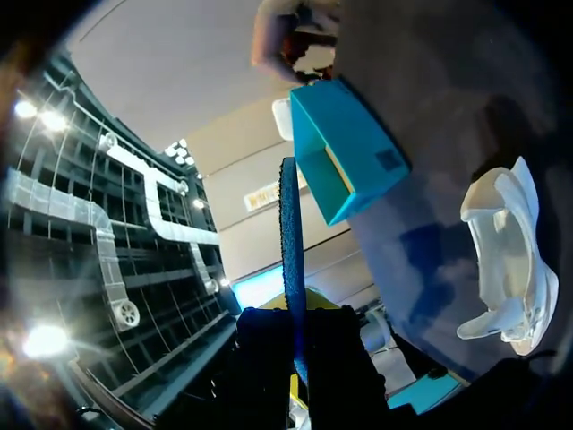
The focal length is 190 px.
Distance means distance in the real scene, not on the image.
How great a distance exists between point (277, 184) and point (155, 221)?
182.43 inches

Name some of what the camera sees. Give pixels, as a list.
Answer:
- insole (288, 252)

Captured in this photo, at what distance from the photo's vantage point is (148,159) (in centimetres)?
470.5

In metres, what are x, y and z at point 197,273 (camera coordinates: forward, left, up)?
(5.905, 3.676, -1.924)

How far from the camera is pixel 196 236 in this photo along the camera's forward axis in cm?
612.5

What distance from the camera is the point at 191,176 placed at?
6.372 metres

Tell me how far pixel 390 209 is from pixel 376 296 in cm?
197.1

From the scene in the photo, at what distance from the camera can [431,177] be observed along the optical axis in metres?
0.278

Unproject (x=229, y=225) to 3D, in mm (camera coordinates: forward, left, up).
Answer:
(2189, 848, -61)

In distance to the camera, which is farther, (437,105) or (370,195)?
(370,195)

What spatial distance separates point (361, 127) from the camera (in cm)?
34.4

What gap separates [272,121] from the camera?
2035mm

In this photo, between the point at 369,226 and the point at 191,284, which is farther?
the point at 191,284

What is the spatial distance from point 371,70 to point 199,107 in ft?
4.723

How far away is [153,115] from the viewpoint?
918 millimetres

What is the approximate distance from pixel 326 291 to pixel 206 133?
2235 mm

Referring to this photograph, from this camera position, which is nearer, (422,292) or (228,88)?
(422,292)

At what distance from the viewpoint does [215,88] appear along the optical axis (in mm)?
1061
